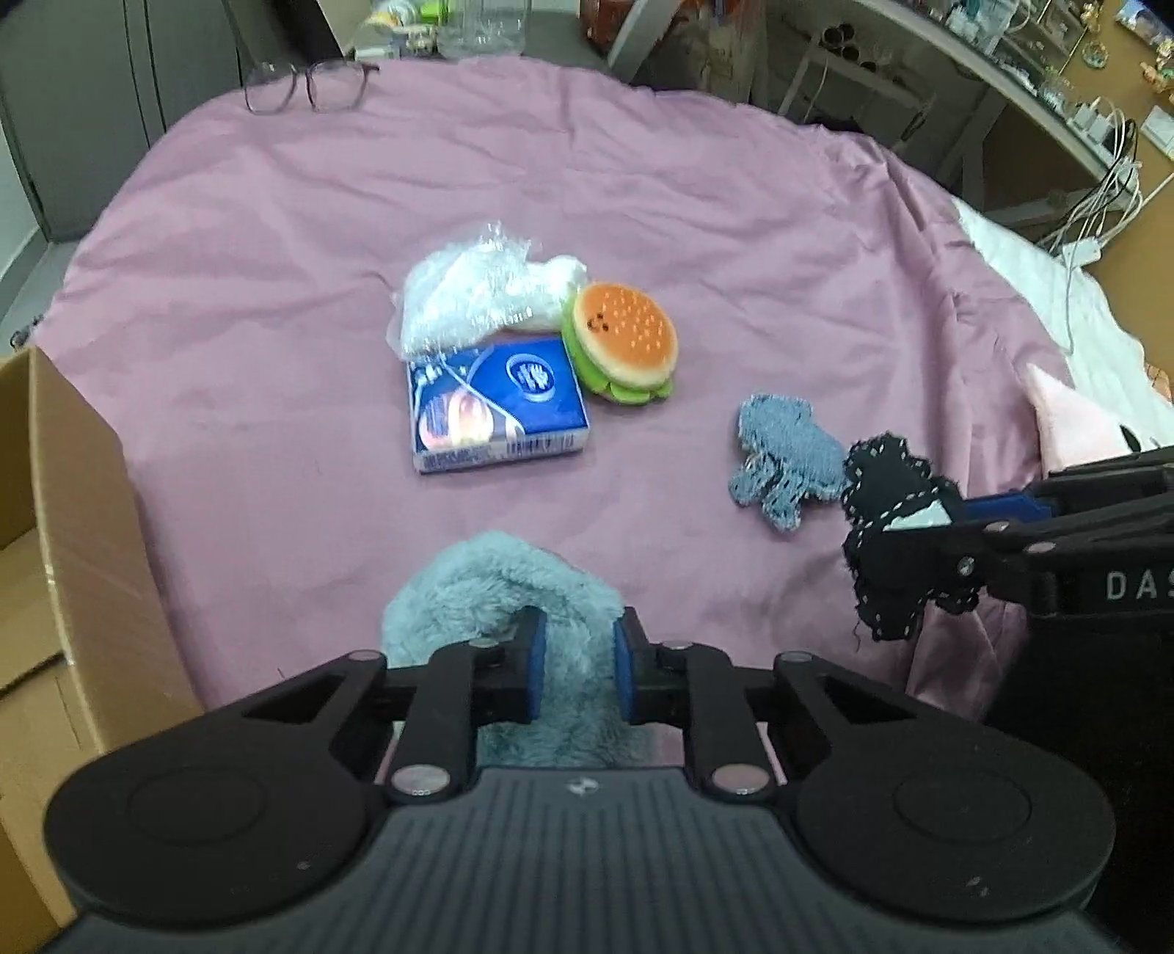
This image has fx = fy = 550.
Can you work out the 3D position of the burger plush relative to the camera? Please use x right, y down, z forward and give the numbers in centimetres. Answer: [1.6, -6.7, 23.5]
